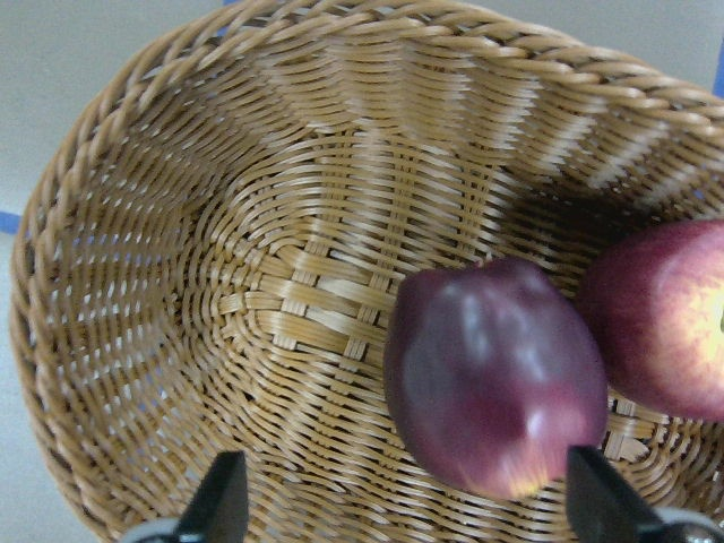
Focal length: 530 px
How far does the hand need to go straight ahead to be even with the maroon apple seen at column 496, row 378? Answer in a sentence.
Answer: Counting only the direction the gripper points, the maroon apple seen at column 496, row 378 is ahead of the jaw tips by 0.015 metres.
What would it take, sideways and vertically, for the arm to point at the red apple seen at column 649, row 300? Answer in a sentence.
Answer: To face the red apple seen at column 649, row 300 head-on, the hand should translate 0.087 metres right and 0.045 metres up.
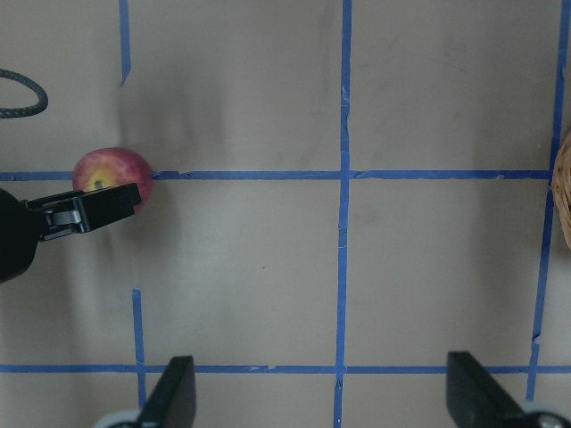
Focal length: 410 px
How far does the hand need to go straight ahead to be even with the red apple? Answer in a sentence.
Answer: Counting only the direction the gripper points, the red apple is ahead of the jaw tips by 0.265 metres.
What would it take, sideways and vertically, for the arm to point at the red apple? Answer in a sentence.
Answer: To face the red apple head-on, the hand should translate 0.190 metres left and 0.076 metres up.
